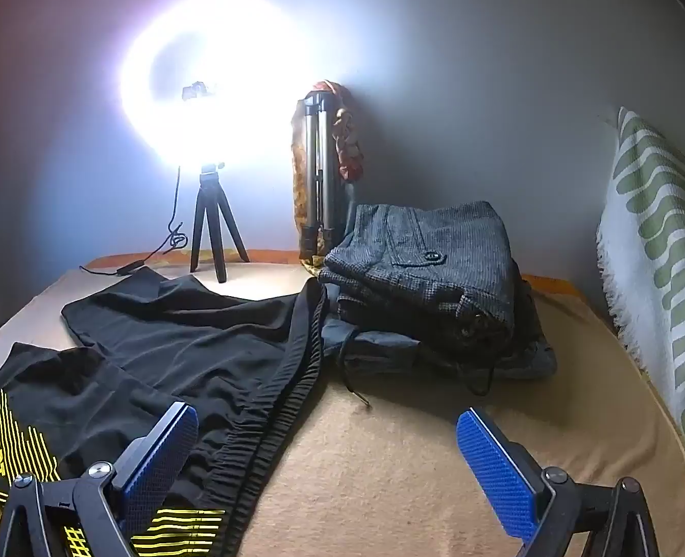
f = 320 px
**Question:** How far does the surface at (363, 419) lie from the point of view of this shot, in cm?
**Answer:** 25.6 centimeters

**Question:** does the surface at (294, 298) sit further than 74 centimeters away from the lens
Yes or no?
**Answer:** No

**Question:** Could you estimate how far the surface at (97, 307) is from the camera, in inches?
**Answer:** 16.1 inches

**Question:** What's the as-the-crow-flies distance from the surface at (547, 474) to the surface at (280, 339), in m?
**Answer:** 0.319 meters

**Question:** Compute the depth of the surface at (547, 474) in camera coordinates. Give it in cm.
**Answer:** 5.8 centimeters

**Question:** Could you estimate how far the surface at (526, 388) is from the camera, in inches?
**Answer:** 11.2 inches

